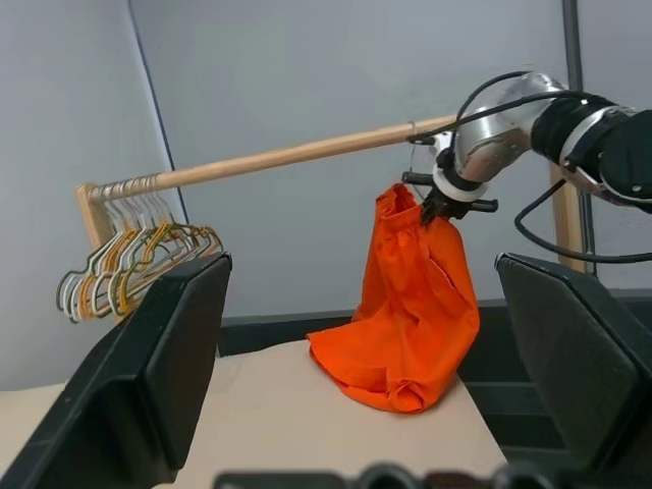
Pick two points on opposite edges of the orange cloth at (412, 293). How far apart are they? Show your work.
True size: about 24.8 cm
Edge pixels: (358, 401), (449, 223)
Size in the image = sqrt((449 - 358)^2 + (401 - 223)^2) = 200 px
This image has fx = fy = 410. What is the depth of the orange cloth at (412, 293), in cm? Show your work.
Depth = focal length * true size / size in the image = 410 * 24.8 / 200 = 50.8 cm
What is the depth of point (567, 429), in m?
0.075
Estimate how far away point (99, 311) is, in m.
0.589
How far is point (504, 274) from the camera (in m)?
0.104
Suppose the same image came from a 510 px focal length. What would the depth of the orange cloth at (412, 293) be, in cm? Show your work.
Depth = focal length * true size / size in the image = 510 * 24.8 / 200 = 63.2 cm
